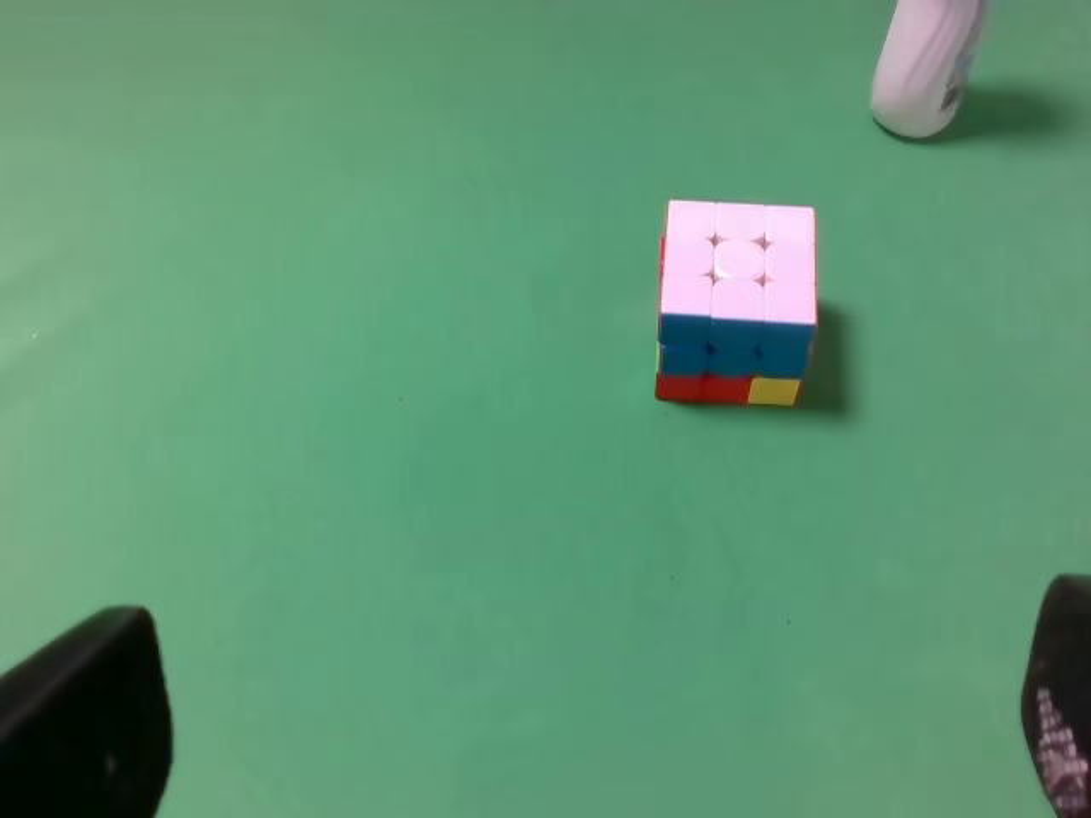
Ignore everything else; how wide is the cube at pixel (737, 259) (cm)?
5.5 cm
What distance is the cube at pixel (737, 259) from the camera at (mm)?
382 mm
